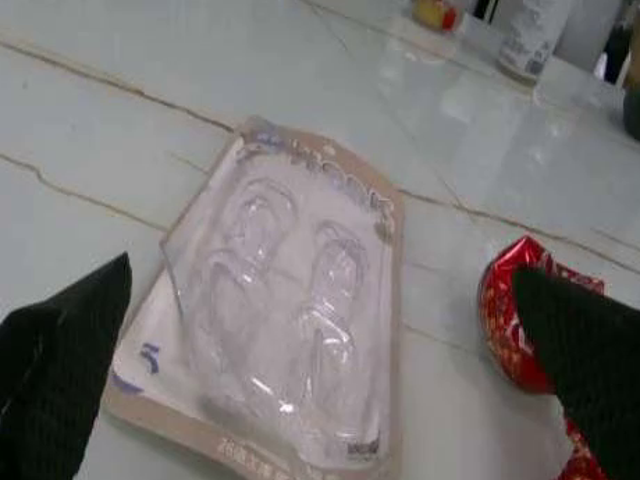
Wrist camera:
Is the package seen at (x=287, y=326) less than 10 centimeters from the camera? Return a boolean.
false
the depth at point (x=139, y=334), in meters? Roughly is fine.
Approximately 0.17 meters.
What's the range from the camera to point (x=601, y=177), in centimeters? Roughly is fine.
44 centimeters from the camera.
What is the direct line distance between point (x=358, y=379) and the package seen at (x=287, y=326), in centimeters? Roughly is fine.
roughly 3 centimeters
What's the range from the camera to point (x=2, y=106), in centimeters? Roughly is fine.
I'd say 24 centimeters.
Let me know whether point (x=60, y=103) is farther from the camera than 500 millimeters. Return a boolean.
false
